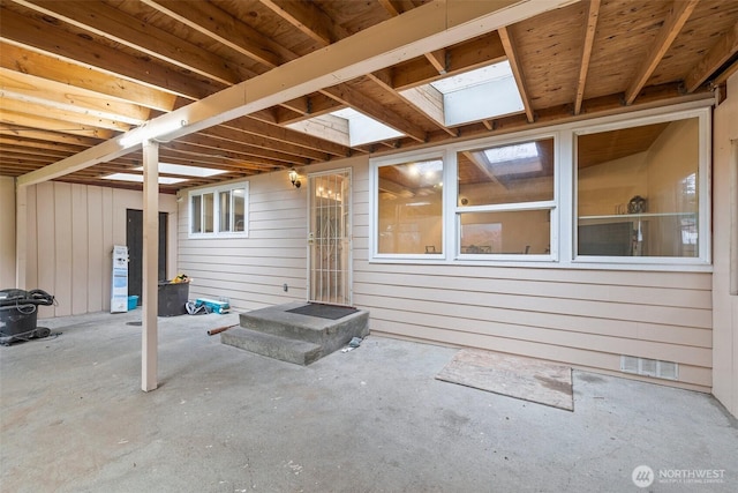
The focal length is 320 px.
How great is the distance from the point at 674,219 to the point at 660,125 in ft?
3.00

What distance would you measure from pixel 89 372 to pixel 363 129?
163 inches

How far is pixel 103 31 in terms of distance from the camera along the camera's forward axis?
1.84m

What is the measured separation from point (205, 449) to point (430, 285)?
9.62ft

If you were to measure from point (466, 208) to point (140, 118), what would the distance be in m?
3.64

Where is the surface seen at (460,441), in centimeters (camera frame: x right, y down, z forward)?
(63, 133, 216)

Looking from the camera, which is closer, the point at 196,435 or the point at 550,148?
the point at 196,435

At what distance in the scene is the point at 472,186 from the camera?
3.95 meters

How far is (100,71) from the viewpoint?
2371 millimetres

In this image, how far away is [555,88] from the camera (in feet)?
9.29

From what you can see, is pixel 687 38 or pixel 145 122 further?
pixel 145 122

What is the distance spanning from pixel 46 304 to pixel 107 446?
3.78 meters

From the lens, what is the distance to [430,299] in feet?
13.6

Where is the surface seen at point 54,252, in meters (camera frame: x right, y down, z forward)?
(-5.93, 0.11, 5.95)

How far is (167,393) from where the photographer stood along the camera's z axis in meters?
2.87

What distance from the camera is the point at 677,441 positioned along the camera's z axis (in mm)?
2143

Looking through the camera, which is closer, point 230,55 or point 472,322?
point 230,55

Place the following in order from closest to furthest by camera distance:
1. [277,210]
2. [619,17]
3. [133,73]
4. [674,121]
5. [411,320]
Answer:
1. [619,17]
2. [133,73]
3. [674,121]
4. [411,320]
5. [277,210]

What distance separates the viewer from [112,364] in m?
3.56

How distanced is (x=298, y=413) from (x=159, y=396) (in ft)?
4.37

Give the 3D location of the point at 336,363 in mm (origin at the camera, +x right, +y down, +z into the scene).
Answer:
(-370, 1310, 3545)

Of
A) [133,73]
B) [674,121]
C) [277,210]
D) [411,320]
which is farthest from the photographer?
[277,210]

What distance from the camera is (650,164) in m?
3.07
